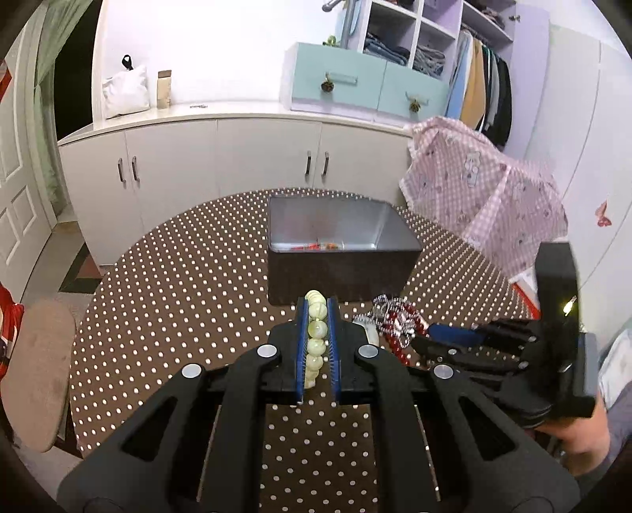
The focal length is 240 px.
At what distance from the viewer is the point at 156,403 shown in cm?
4.6

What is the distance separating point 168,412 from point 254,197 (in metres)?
0.35

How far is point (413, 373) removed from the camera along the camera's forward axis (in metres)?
0.07

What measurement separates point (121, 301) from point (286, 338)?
211 millimetres

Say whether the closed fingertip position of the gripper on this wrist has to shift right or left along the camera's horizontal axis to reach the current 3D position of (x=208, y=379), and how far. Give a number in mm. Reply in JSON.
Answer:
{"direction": "left", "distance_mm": 35}

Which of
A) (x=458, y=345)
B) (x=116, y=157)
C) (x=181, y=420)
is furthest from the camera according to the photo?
(x=116, y=157)

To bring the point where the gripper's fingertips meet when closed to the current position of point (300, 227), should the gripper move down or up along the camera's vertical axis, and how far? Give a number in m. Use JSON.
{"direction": "up", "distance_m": 0.054}

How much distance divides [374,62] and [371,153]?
0.40 m

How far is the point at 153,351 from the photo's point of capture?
15.7 cm

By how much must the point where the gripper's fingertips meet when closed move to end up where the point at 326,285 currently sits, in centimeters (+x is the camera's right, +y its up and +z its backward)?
(0.8, -0.2, -8.5)

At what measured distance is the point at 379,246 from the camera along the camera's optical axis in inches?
11.93

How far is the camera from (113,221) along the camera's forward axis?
79.0 cm

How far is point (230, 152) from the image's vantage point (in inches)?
31.20

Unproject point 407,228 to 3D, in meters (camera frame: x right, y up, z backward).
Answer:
(0.093, 0.016, -0.242)

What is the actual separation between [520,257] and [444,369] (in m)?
1.16

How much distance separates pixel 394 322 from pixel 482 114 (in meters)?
1.23

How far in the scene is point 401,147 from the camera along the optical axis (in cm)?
93.2

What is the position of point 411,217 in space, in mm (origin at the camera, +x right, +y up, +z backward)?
(165, 47, -405)

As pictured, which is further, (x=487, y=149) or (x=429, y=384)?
(x=487, y=149)

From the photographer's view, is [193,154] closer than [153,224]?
Yes

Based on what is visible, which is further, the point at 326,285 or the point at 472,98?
the point at 472,98

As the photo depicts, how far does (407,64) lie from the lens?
79.6 centimetres

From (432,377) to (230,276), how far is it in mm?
219

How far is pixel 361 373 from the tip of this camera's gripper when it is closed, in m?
0.06

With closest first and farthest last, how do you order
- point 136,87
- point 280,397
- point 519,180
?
point 280,397
point 519,180
point 136,87

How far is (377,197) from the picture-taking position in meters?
1.06

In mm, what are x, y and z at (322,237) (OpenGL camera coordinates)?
(6, 7, -295)
